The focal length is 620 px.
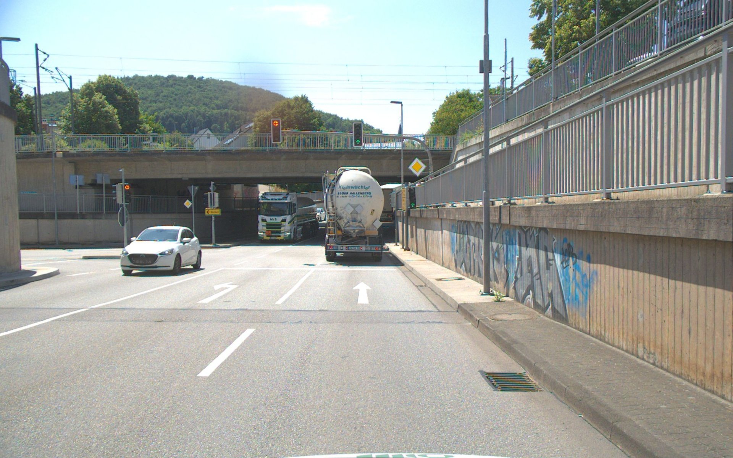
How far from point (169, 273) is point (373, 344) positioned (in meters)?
13.7

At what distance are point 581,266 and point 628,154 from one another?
1838mm

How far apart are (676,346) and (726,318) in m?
0.87

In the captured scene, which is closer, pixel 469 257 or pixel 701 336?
pixel 701 336

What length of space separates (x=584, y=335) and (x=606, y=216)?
5.21ft

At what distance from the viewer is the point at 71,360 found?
7.15 m

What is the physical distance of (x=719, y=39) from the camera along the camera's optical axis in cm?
510

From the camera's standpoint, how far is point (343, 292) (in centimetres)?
1458

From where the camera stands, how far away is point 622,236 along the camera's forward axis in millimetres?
6860

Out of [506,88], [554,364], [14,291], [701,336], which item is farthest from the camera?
[506,88]

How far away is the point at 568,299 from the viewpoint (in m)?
8.68

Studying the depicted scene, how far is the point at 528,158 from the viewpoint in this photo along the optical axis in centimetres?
1088

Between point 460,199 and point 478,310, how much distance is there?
26.2 ft

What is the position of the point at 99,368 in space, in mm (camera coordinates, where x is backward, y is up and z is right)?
(-6740, -1497, -2985)

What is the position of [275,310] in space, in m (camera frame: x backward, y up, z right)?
(-11.43, -1.51, -1.80)

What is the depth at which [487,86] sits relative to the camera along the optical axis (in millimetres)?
12321

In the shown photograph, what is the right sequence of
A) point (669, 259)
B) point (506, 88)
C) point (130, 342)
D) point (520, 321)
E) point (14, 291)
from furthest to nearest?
1. point (506, 88)
2. point (14, 291)
3. point (520, 321)
4. point (130, 342)
5. point (669, 259)

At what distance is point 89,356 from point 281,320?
11.3ft

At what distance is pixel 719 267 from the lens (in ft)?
16.7

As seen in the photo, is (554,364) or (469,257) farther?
(469,257)

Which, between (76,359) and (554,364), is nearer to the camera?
(554,364)

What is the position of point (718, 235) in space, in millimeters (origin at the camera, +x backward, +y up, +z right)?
(-4898, -78, 2751)

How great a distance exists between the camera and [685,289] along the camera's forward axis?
18.5 feet
